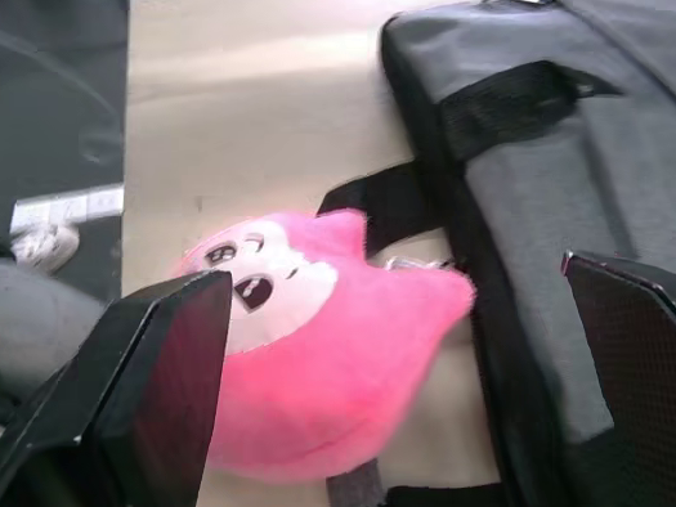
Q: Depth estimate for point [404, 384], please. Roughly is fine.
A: About 122 mm
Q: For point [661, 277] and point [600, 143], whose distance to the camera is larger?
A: Point [600, 143]
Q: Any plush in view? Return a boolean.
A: True
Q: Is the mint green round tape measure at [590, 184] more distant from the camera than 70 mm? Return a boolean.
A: I can't see the mint green round tape measure here.
